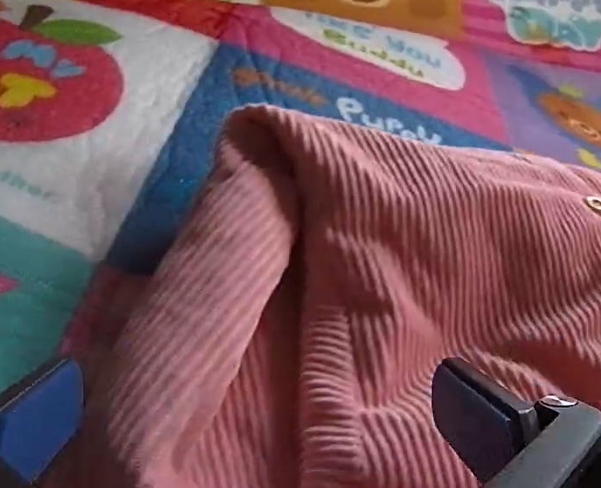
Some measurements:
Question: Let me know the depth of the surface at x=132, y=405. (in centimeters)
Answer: 15.2 cm

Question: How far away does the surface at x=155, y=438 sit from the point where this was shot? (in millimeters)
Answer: 148 mm

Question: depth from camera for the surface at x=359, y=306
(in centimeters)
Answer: 20.6 cm

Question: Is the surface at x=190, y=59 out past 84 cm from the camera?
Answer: no

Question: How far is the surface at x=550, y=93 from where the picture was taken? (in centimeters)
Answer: 51.4 cm

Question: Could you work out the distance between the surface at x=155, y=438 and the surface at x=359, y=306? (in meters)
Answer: 0.083 m

